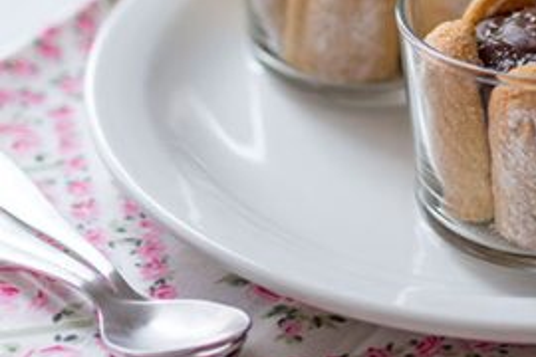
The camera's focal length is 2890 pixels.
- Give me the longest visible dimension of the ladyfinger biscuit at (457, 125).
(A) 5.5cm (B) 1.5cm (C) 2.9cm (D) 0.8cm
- (A) 5.5cm
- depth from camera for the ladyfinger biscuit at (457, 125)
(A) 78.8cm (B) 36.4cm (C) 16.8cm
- (A) 78.8cm
